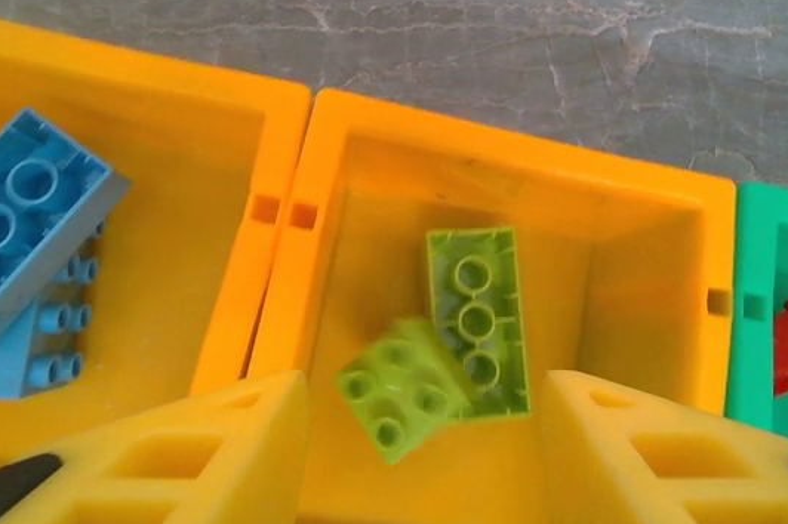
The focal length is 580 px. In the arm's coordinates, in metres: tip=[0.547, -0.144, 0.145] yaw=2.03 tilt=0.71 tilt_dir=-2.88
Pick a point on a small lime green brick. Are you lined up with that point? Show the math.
Small lime green brick: pixel (405, 388)
Where the gripper would land if it went straight down: (379, 364)
Offset right in the picture: about 0.008 m
Offset up in the picture: about -0.007 m
Picture right, in the arm's axes = (cos(yaw), sin(yaw)) = (cos(2.03), sin(2.03)) = (-0.443, 0.896)
Picture up, in the arm's axes = (-sin(yaw), cos(yaw)) = (-0.896, -0.443)
Move = offset right * picture right + offset up * picture up = 0.008 * (-0.443, 0.896) + (-0.007) * (-0.896, -0.443) = (0.003, 0.010) m
New position = tip + move = (0.547, -0.144) + (0.003, 0.010) = (0.550, -0.134) m
Length of the move = sqrt(0.003^2 + 0.010^2) = 0.010 m
Lined up (within 0.02 m)? 0.010 < 0.02, so yes
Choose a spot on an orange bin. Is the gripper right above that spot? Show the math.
Orange bin: pixel (625, 240)
Where the gripper would land if it went straight down: (379, 364)
Offset right in the picture: about 0.084 m
Offset up in the picture: about 0.039 m
Picture right, in the arm's axes = (cos(yaw), sin(yaw)) = (cos(2.03), sin(2.03)) = (-0.443, 0.896)
Picture up, in the arm's axes = (-sin(yaw), cos(yaw)) = (-0.896, -0.443)
Move = offset right * picture right + offset up * picture up = 0.084 * (-0.443, 0.896) + 0.039 * (-0.896, -0.443) = (-0.072, 0.058) m
New position = tip + move = (0.547, -0.144) + (-0.072, 0.058) = (0.475, -0.086) m
Length of the move = sqrt((-0.072)^2 + 0.058^2) = 0.092 m
Lined up (within 0.02 m)? 0.092 >= 0.02, so no
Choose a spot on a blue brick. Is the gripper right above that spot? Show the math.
Blue brick: pixel (36, 194)
Where the gripper would land if it went straight down: (379, 364)
Offset right in the picture: about -0.098 m
Offset up in the picture: about 0.047 m
Picture right, in the arm's axes = (cos(yaw), sin(yaw)) = (cos(2.03), sin(2.03)) = (-0.443, 0.896)
Picture up, in the arm's axes = (-sin(yaw), cos(yaw)) = (-0.896, -0.443)
Move = offset right * picture right + offset up * picture up = -0.098 * (-0.443, 0.896) + 0.047 * (-0.896, -0.443) = (0.001, -0.109) m
New position = tip + move = (0.547, -0.144) + (0.001, -0.109) = (0.548, -0.253) m
Length of the move = sqrt(0.001^2 + (-0.109)^2) = 0.109 m
Lined up (within 0.02 m)? 0.109 >= 0.02, so no
